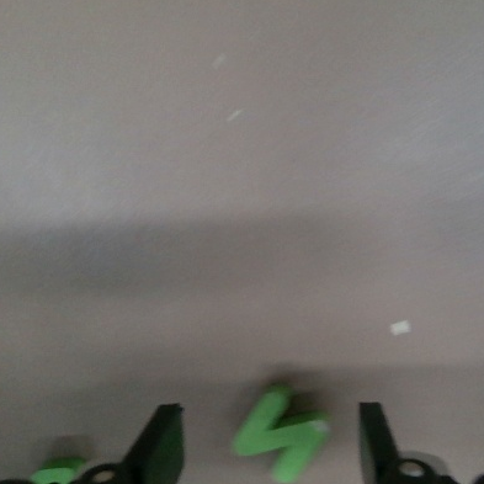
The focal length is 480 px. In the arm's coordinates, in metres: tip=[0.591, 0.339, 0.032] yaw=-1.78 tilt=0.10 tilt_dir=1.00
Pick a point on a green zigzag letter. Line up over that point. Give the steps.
Green zigzag letter: at (283, 435)
Spot straight below the gripper: (280, 390)
Offset right in the image ≈ 0.001 m
Offset up in the image ≈ -0.016 m
Image right, in the arm's axes = (cos(yaw), sin(yaw)) = (cos(-1.78), sin(-1.78)) = (-0.208, -0.978)
Image up, in the arm's axes = (-sin(yaw), cos(yaw)) = (0.978, -0.208)
Move = offset right · image right + offset up · image up = 0.001 · (-0.208, -0.978) + (-0.016) · (0.978, -0.208) = (-0.016, 0.002) m
Target = tip + move = (0.591, 0.339) + (-0.016, 0.002) = (0.575, 0.341) m
Length of the move = √((-0.016)² + 0.002²) = 0.016 m
Lined up before the move (within 0.02 m)? 0.016 < 0.02, so yes
